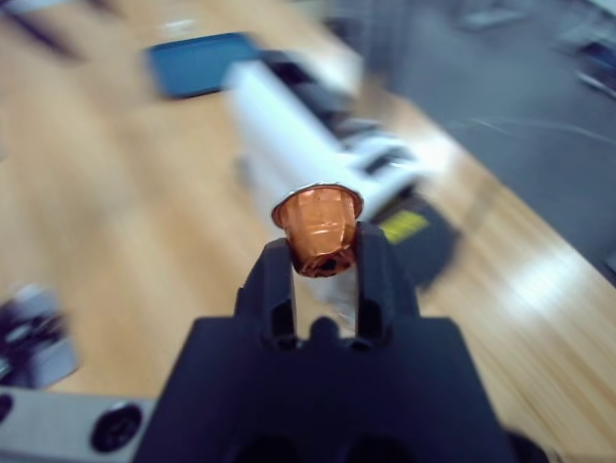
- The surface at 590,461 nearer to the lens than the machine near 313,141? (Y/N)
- N
